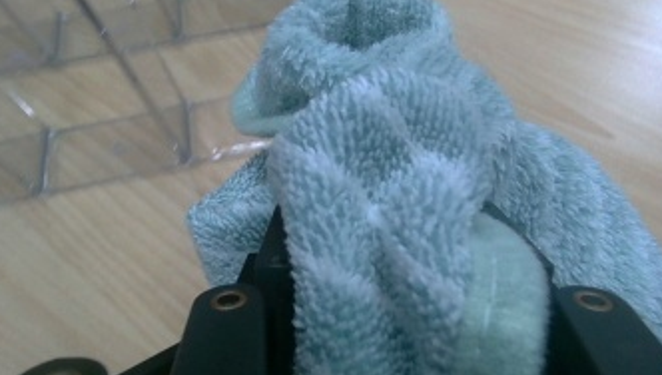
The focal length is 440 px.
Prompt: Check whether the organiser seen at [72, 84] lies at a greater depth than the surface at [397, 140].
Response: yes

